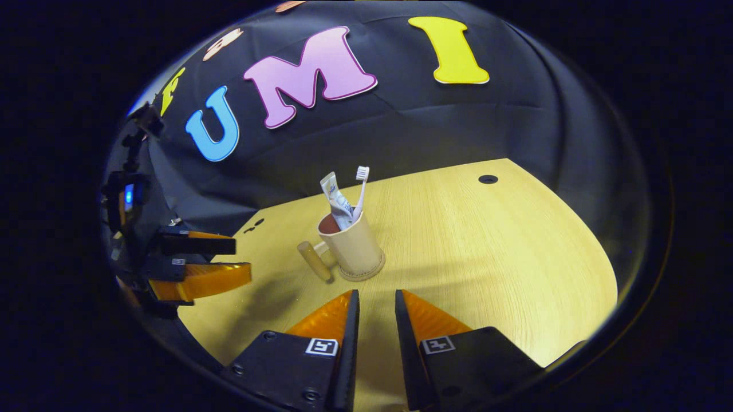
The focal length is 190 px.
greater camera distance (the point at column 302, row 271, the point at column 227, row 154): The point at column 227, row 154
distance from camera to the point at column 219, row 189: 63 cm
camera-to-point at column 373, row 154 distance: 54 cm
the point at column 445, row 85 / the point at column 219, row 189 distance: 98 cm
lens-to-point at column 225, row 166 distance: 56 cm
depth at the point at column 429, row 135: 47 cm
